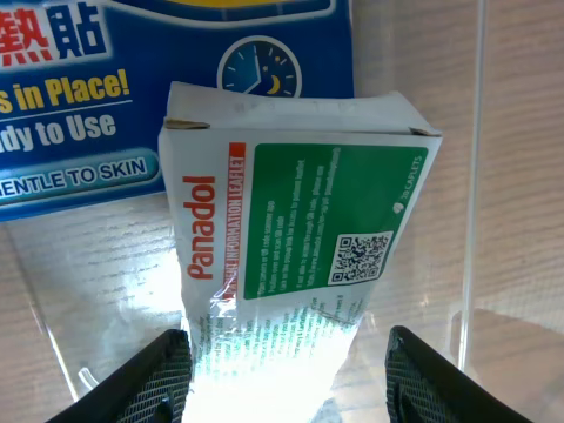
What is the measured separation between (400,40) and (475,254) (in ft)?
0.299

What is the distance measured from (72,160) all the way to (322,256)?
0.205 ft

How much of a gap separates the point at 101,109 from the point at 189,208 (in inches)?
1.47

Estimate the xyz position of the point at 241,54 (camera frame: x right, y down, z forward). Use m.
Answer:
(-0.010, -0.037, 0.090)

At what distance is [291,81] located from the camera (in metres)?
0.094

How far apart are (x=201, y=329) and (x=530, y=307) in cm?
15.8

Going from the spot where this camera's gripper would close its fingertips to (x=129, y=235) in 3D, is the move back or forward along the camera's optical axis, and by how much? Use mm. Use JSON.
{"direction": "forward", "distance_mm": 35}

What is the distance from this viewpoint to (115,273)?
133 millimetres

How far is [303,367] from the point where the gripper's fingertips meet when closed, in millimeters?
16

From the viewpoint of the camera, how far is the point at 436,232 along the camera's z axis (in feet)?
0.498

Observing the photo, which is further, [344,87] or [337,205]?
[344,87]

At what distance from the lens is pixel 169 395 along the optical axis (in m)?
0.081

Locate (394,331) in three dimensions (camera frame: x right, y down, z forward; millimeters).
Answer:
(26, 28, 90)

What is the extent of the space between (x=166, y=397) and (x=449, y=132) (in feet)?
0.409

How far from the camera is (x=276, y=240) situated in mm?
78

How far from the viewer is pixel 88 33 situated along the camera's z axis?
83 mm

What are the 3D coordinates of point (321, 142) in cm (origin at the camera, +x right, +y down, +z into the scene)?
(0.7, -1.2, 6.9)

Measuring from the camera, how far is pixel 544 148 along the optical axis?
0.149 metres

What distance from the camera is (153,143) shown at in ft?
0.300

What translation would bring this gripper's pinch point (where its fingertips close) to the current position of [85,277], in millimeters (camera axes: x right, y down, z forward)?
(-67, -11, 37)

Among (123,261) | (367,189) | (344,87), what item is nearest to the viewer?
(367,189)

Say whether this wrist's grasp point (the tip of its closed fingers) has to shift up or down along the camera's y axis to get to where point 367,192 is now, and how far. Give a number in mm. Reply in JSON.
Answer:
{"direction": "up", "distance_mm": 38}

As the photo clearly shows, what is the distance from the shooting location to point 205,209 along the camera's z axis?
0.234 ft

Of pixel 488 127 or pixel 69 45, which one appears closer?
pixel 69 45

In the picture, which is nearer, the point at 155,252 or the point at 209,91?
the point at 209,91

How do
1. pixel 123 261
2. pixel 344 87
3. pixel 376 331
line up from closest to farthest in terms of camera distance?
pixel 344 87 < pixel 123 261 < pixel 376 331

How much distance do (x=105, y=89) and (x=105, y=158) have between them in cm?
1.6
